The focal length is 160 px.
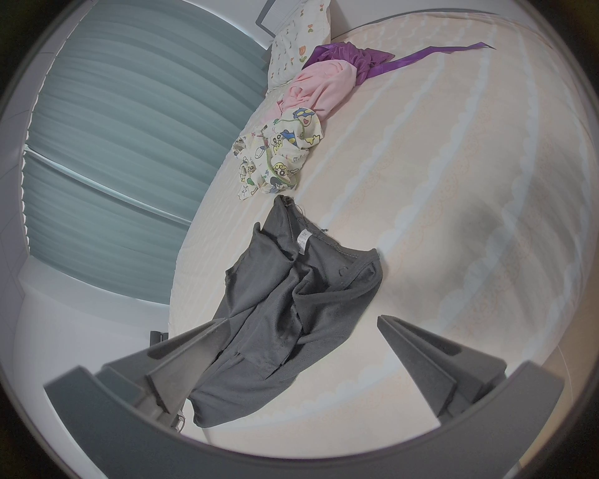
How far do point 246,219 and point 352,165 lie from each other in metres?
0.26

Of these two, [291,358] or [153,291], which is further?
[153,291]

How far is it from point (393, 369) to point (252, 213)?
35.0 cm

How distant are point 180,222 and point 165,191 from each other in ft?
1.17

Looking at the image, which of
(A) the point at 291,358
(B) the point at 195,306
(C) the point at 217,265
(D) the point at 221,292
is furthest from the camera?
(B) the point at 195,306

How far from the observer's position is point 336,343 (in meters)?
0.13

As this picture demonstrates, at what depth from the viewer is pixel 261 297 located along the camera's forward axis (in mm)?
215

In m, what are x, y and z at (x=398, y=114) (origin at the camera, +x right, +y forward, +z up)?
(0.133, 0.160, 0.166)

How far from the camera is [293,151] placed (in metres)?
0.24

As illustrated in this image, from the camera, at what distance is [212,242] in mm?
513

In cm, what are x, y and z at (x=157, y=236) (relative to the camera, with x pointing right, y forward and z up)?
(-153.8, 139.9, 3.6)

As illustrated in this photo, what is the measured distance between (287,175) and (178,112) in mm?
1509

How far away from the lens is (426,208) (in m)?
0.12

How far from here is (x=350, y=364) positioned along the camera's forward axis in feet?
0.39

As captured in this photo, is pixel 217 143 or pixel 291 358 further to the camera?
pixel 217 143

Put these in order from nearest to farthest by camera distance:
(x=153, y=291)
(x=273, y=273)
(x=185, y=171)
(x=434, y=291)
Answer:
(x=434, y=291), (x=273, y=273), (x=185, y=171), (x=153, y=291)

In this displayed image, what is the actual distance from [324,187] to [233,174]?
56.2 cm

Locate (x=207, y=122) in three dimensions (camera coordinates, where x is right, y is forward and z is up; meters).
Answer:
(-0.783, 1.074, 0.999)

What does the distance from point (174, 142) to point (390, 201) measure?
5.458 feet

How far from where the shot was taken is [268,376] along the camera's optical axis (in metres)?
0.16

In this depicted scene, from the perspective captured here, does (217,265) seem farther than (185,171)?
No

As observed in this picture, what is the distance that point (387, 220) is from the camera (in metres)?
0.14

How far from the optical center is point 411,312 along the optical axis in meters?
0.10
